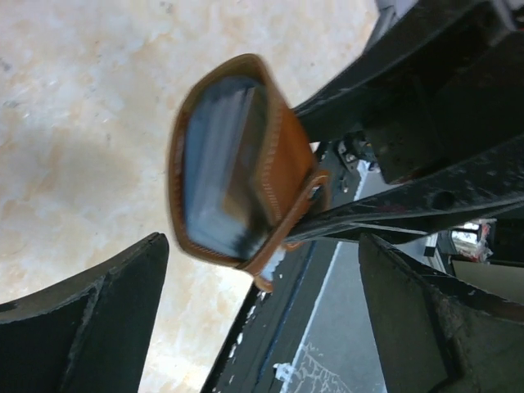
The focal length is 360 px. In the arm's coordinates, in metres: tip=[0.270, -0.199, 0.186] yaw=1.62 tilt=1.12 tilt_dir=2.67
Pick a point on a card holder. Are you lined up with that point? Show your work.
Card holder: at (274, 186)
Going straight down, the gripper lands at: (262, 242)
Gap right in the picture: about -0.007 m, after correcting for the viewing angle (in raw pixels, the point is right of the landing spot)
Gap up in the picture: about 0.022 m
Picture right, in the arm's axes = (cos(yaw), sin(yaw)) = (cos(1.62), sin(1.62)) = (-0.049, 0.999)
Picture up, in the arm's axes = (-sin(yaw), cos(yaw)) = (-0.999, -0.049)
Move = gap right * picture right + gap up * picture up = -0.007 * (-0.049, 0.999) + 0.022 * (-0.999, -0.049) = (-0.022, -0.008) m
Goal = tip + move = (0.270, -0.199) + (-0.022, -0.008) = (0.248, -0.207) m
Length of the move = sqrt((-0.022)^2 + (-0.008)^2) = 0.023 m
Lined up (within 0.02 m)? 0.023 >= 0.02, so no
